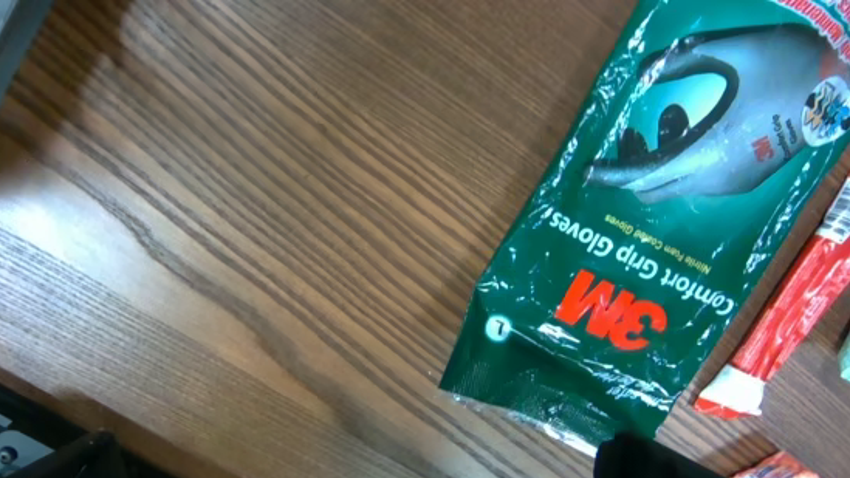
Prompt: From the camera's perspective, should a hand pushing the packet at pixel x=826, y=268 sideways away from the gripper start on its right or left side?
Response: left

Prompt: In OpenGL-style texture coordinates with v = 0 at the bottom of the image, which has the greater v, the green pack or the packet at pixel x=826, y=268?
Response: the green pack

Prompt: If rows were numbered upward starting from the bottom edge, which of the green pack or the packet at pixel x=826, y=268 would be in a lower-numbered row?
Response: the packet

